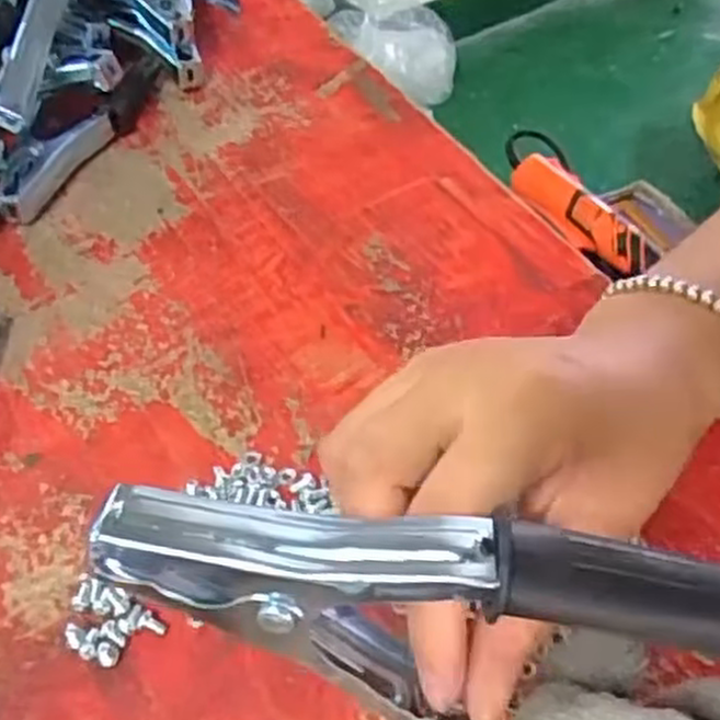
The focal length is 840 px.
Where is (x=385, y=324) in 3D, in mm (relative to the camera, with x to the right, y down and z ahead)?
(12, -18, 418)

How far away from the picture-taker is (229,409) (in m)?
0.39

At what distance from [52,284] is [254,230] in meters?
0.11

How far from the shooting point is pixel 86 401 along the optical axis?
1.290ft

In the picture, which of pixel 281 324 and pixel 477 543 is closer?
pixel 477 543

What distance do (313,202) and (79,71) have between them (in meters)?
0.17

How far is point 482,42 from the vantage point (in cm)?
205.4

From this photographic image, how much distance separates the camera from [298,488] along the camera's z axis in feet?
1.19

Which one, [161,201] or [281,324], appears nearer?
[281,324]

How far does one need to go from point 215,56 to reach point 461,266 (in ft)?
0.82

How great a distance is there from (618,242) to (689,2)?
1683 mm

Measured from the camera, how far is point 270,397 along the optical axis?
394mm

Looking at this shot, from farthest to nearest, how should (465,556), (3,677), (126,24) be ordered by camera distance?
(126,24) > (3,677) > (465,556)

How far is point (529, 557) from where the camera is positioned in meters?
0.18

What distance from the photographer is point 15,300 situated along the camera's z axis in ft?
1.42

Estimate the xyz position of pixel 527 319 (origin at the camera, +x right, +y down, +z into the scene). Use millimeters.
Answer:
(82, -21, 420)

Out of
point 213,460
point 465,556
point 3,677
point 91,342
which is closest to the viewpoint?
point 465,556

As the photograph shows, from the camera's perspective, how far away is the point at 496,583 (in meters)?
0.17

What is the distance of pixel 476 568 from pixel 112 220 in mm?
356

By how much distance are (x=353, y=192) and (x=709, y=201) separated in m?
1.62

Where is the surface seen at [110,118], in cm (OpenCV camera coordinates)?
(-15.5, -14.9, 50.2)

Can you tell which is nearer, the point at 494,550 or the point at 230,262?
the point at 494,550

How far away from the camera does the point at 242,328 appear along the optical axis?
419 millimetres
